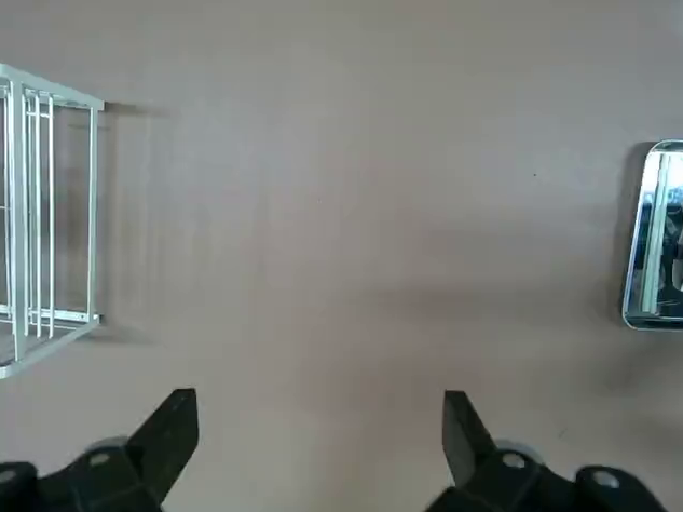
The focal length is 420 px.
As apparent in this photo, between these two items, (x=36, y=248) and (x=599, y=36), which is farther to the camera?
(x=36, y=248)

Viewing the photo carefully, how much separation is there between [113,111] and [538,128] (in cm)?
57.9

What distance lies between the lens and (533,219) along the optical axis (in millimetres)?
586

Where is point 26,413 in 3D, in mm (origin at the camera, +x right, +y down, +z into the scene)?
(-479, 239, 632)

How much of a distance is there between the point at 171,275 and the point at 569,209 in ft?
1.880

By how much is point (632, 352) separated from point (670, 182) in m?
0.251

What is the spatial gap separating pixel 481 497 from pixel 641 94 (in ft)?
2.196

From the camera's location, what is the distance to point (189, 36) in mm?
554

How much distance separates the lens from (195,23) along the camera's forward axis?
55.2 centimetres

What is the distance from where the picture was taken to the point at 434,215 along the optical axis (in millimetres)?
586

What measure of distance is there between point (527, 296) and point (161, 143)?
55.9cm

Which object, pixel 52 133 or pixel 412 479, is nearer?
pixel 52 133

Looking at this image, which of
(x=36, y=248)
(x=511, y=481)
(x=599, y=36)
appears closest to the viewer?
(x=511, y=481)

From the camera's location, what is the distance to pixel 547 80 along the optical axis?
22.04 inches

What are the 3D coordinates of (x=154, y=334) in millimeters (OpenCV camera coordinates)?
(-274, 115, 613)

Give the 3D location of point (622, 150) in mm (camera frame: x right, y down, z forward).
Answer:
(388, -146, 572)

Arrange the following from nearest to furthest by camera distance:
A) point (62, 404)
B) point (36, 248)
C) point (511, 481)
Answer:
point (511, 481) < point (36, 248) < point (62, 404)

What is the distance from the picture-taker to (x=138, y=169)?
579 mm

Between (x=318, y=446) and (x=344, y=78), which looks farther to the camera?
(x=318, y=446)

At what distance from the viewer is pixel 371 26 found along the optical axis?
551mm

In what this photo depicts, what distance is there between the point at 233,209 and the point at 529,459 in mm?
541

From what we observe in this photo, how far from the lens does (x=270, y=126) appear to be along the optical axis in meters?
0.570

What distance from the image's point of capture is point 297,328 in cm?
61.1
